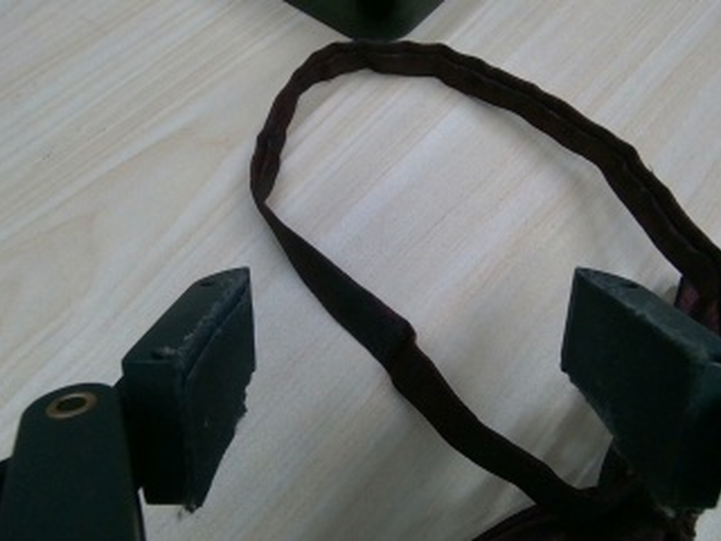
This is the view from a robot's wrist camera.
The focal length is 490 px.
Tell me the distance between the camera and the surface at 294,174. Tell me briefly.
0.168 metres or so.
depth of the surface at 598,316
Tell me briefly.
0.088 metres from the camera.
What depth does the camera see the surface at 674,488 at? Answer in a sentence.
It's about 0.070 metres away.
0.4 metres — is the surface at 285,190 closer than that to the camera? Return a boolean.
True
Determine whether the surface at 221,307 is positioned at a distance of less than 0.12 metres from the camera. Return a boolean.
True
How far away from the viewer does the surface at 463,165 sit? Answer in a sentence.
That's 0.167 metres.
